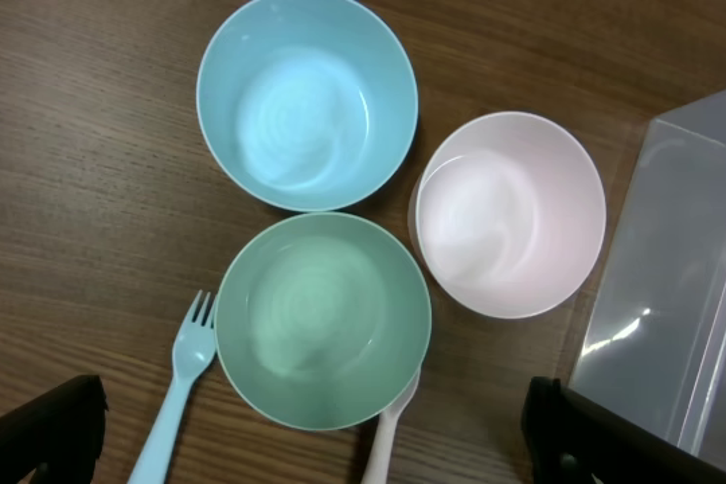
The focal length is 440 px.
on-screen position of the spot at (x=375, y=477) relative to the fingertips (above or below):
Below.
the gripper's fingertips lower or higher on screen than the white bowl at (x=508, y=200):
Lower.
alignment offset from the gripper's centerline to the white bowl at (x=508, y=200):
5.2 inches right / 1.3 inches down.
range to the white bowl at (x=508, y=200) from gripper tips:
9.8 inches.
